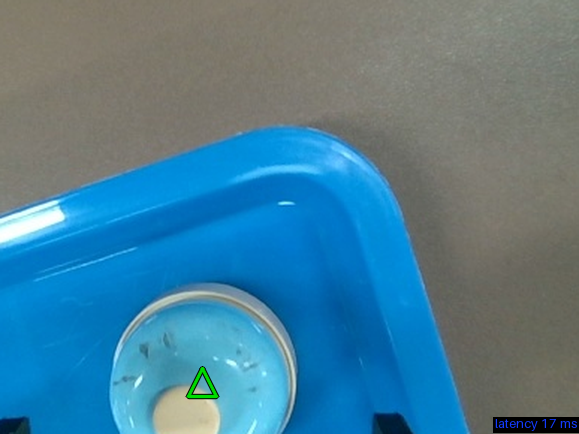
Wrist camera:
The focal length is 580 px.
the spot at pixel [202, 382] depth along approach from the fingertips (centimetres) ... 0.9
